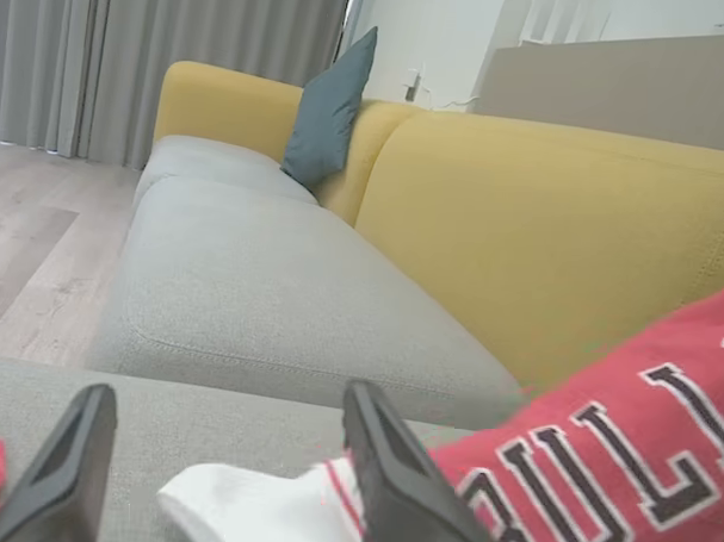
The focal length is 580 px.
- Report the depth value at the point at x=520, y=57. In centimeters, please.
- 181.6 cm
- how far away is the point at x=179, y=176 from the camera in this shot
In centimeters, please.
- 161.5 cm
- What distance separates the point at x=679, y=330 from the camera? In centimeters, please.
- 26.6 cm
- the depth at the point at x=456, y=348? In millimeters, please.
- 839 mm
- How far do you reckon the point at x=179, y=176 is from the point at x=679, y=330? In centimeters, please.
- 151.8 cm
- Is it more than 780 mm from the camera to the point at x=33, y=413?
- no
